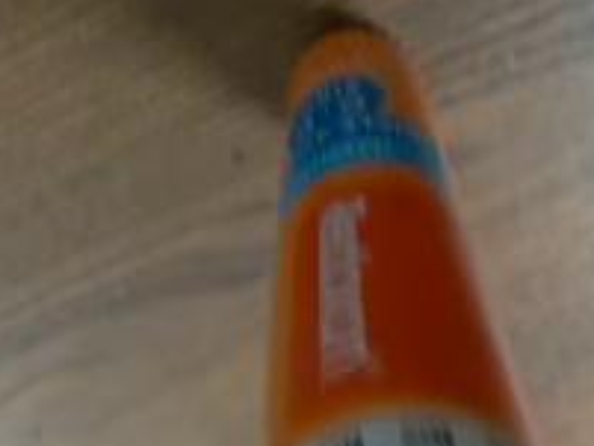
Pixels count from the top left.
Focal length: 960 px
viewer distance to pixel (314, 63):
18.3 cm
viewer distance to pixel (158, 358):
22.7 cm
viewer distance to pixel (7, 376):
23.0 cm
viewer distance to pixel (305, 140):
15.0 cm
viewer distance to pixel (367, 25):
19.1 cm
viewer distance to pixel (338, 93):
16.1 cm
